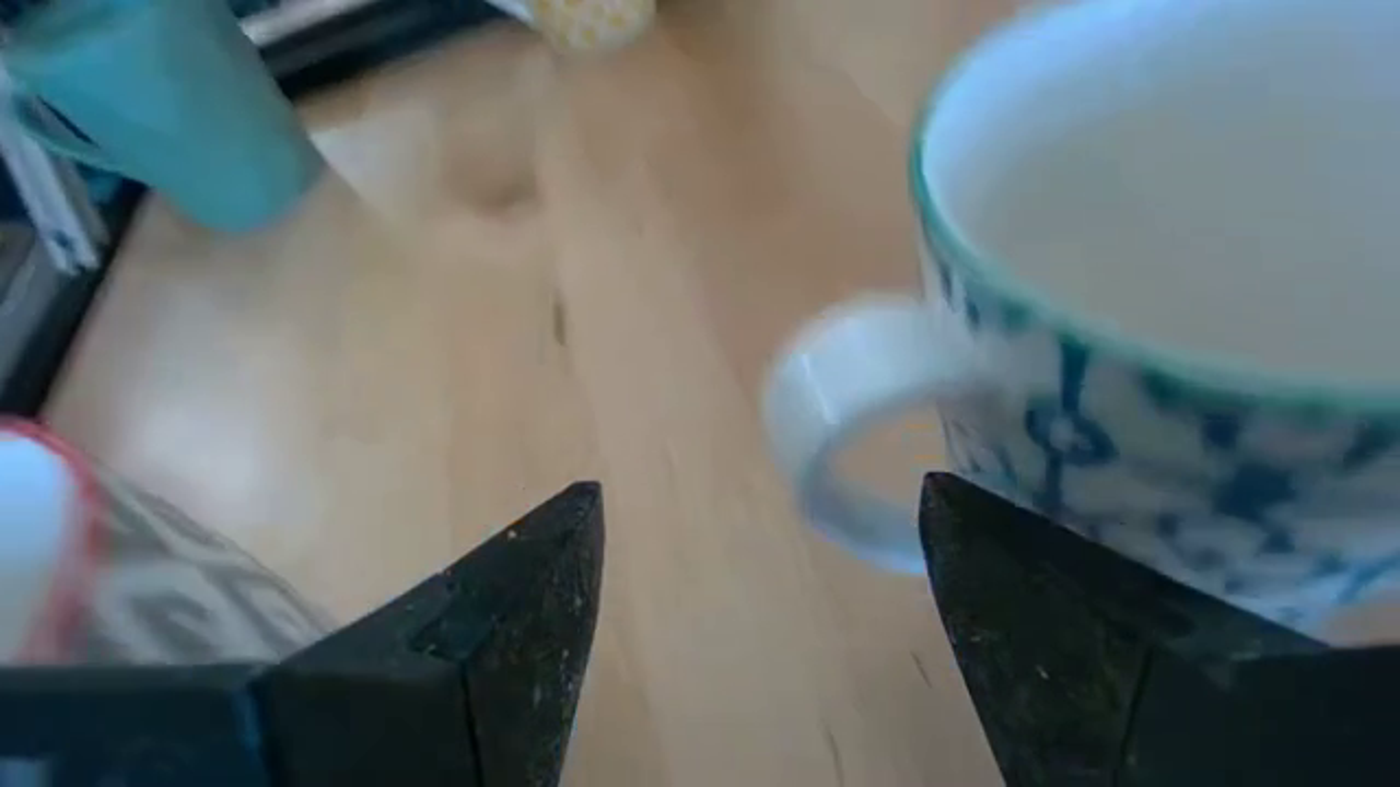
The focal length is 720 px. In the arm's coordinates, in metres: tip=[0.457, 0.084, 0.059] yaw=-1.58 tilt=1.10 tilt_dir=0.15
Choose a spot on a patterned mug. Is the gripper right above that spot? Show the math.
Patterned mug: pixel (134, 591)
Spot straight below the gripper: (834, 667)
Error right in the picture ~ -0.091 m
Error up in the picture ~ -0.012 m (measured parallel to the ground, though from here the point appears above the landing spot)
Picture right, in the arm's axes = (cos(yaw), sin(yaw)) = (cos(-1.58), sin(-1.58)) = (-0.009, -1.000)
Picture up, in the arm's axes = (-sin(yaw), cos(yaw)) = (1.000, -0.009)
Move = error right * picture right + error up * picture up = -0.091 * (-0.009, -1.000) + (-0.012) * (1.000, -0.009) = (-0.011, 0.091) m
New position = tip + move = (0.457, 0.084) + (-0.011, 0.091) = (0.446, 0.175) m
Length of the move = sqrt((-0.011)**2 + 0.091**2) = 0.092 m
Lined up (within 0.02 m)? 0.092 >= 0.02, so no
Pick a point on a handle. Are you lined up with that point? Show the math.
Handle: pixel (878, 359)
Spot straight below the gripper: (834, 667)
Error right in the picture ~ 0.021 m
Error up in the picture ~ 0.008 m
Picture right, in the arm's axes = (cos(yaw), sin(yaw)) = (cos(-1.58), sin(-1.58)) = (-0.009, -1.000)
Picture up, in the arm's axes = (-sin(yaw), cos(yaw)) = (1.000, -0.009)
Move = error right * picture right + error up * picture up = 0.021 * (-0.009, -1.000) + 0.008 * (1.000, -0.009) = (0.008, -0.021) m
New position = tip + move = (0.457, 0.084) + (0.008, -0.021) = (0.465, 0.063) m
Length of the move = sqrt(0.008**2 + (-0.021)**2) = 0.022 m
Lined up (within 0.02 m)? 0.022 >= 0.02, so no
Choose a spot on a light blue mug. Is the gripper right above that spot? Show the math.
Light blue mug: pixel (147, 68)
Spot straight below the gripper: (834, 667)
Error right in the picture ~ -0.242 m
Error up in the picture ~ 0.238 m
Picture right, in the arm's axes = (cos(yaw), sin(yaw)) = (cos(-1.58), sin(-1.58)) = (-0.009, -1.000)
Picture up, in the arm's axes = (-sin(yaw), cos(yaw)) = (1.000, -0.009)
Move = error right * picture right + error up * picture up = -0.242 * (-0.009, -1.000) + 0.238 * (1.000, -0.009) = (0.240, 0.240) m
New position = tip + move = (0.457, 0.084) + (0.240, 0.240) = (0.697, 0.324) m
Length of the move = sqrt(0.240**2 + 0.240**2) = 0.339 m
Lined up (within 0.02 m)? 0.339 >= 0.02, so no
